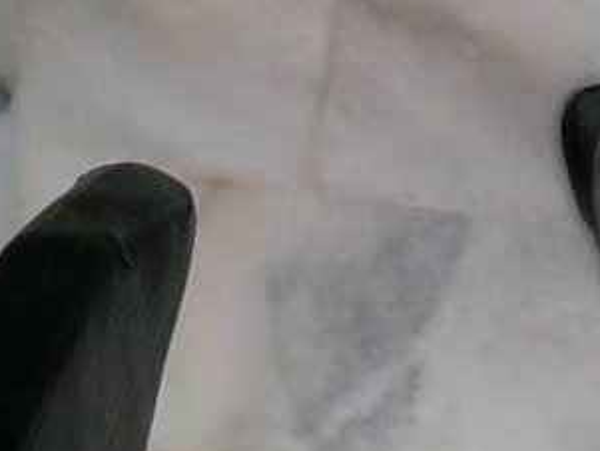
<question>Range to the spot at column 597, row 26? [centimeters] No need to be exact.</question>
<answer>58 cm</answer>
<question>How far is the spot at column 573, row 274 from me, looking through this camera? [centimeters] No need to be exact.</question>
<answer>62 cm</answer>
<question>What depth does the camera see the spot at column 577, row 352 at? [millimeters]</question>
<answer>631 mm</answer>
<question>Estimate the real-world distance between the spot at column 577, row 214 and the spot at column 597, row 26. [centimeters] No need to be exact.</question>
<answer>15 cm</answer>
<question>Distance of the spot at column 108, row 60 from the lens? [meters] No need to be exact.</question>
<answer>0.70 m</answer>
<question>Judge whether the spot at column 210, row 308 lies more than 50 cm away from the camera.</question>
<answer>yes</answer>
